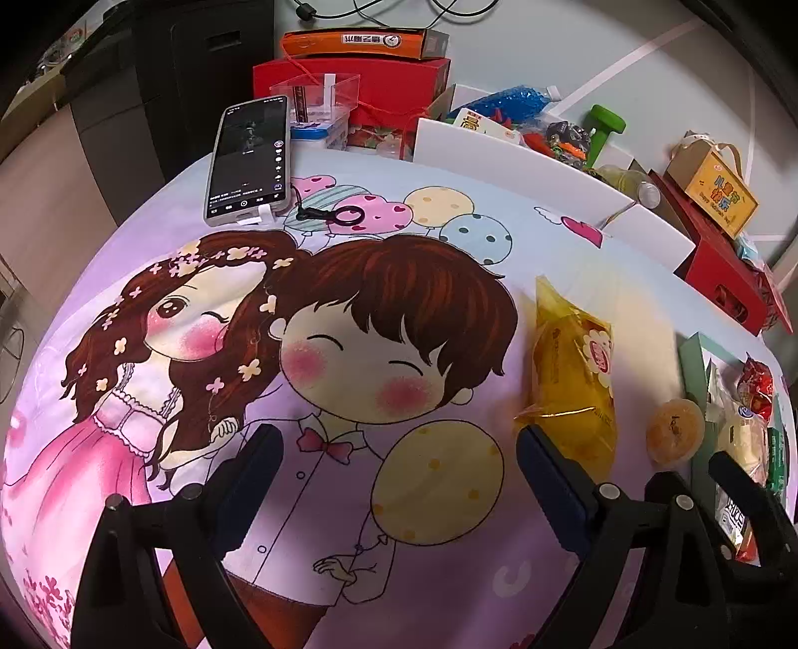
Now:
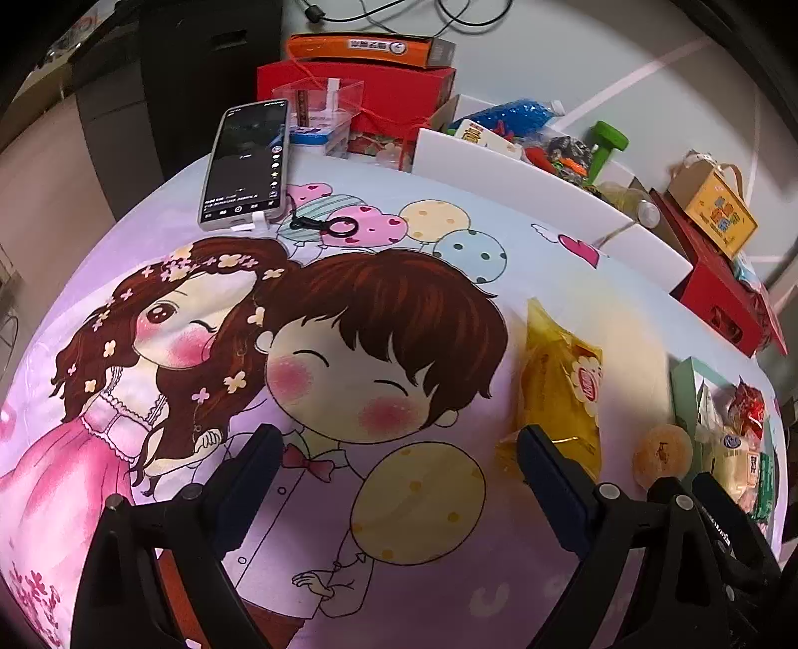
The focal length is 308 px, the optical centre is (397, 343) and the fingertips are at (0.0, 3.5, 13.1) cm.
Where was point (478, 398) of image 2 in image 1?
[492, 375]
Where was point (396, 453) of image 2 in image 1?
[414, 432]
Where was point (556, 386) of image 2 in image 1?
[569, 359]
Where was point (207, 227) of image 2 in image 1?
[214, 222]
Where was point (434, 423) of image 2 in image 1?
[450, 401]
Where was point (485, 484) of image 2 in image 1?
[503, 460]
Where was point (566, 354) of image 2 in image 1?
[577, 328]
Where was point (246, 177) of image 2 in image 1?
[250, 173]
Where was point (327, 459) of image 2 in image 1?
[346, 440]
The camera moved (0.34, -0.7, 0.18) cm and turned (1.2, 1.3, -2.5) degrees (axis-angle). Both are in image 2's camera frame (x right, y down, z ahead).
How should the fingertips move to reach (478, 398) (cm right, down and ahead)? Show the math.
Same point in image 1: (492, 375)
Lens distortion: small
With the camera's turn undone = (492, 375) rotated by (-1.2, -1.3, 2.5) degrees = (483, 385)
Shift in y = 385 − 398 = -13 px
Pixels from centre = 385 − 343 = 42 px
Depth = (focal length × move down − pixels from centre × move ahead) / shift = (308 × (-0.7) − 42 × 0.18) / (-13) = (-215.6 − 7.56) / (-13) = -223.16 / (-13) = 17.2 cm
Right of the camera ≈ 4.7 cm
Down from the camera ≈ 3.1 cm
Offset = (right, down, depth) − fingertips = (4.7, 3.1, 17.2) − (0.0, 3.5, 13.1) = (4.7, -0.4, 4.1) cm
Would the fingertips close on that exact spot? no
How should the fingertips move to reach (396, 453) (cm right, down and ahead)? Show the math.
Same point in image 1: (414, 432)
Lens distortion: too large to triangulate
Depth ≈ 14.2 cm
Right of the camera ≈ 0.0 cm
Down from the camera ≈ 5.3 cm
Offset = (right, down, depth) − fingertips = (0.0, 5.3, 14.2) − (0.0, 3.5, 13.1) = (0.0, 1.8, 1.1) cm
Would the fingertips close on that exact spot? no
